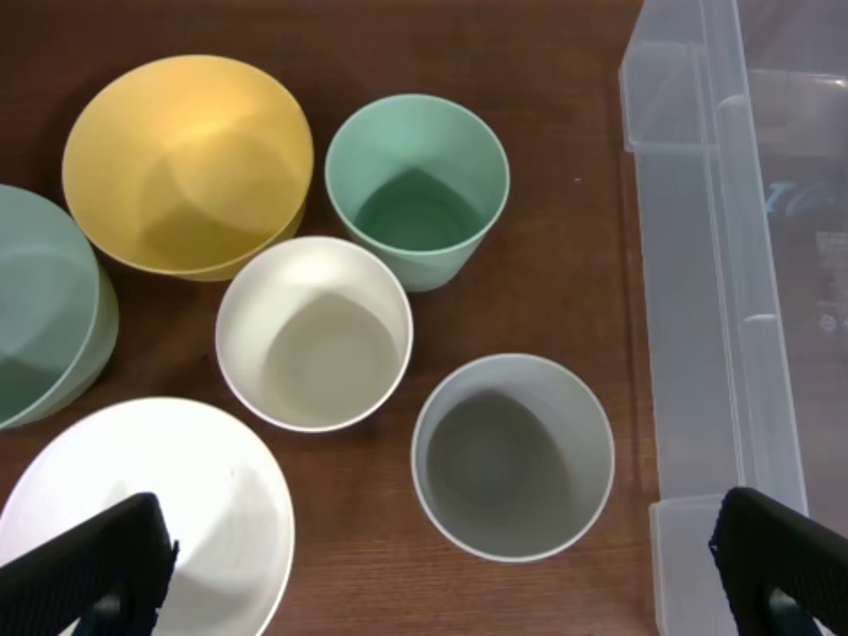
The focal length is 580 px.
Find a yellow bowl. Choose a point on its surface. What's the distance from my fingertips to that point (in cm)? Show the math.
Where the fingertips would meet: at (443, 523), depth ~ 9.5 cm
Yellow bowl: at (189, 147), depth ~ 32.9 cm
Ahead = object depth - fingertip depth = 32.9 - 9.5 = 23.4 cm
Right of the fingertips ~ -14.8 cm
Down from the fingertips ~ -13.3 cm
Distance = sqrt(ahead**2 + right**2 + down**2) = sqrt(23.4**2 + (-14.8)**2 + (-13.3)**2) = 30.7 cm
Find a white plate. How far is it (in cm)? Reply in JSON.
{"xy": [166, 447], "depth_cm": 26.9}
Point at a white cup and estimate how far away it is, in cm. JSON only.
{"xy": [315, 311], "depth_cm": 29.1}
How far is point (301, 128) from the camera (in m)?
0.297
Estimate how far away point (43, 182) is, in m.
0.322
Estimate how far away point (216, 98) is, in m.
0.314
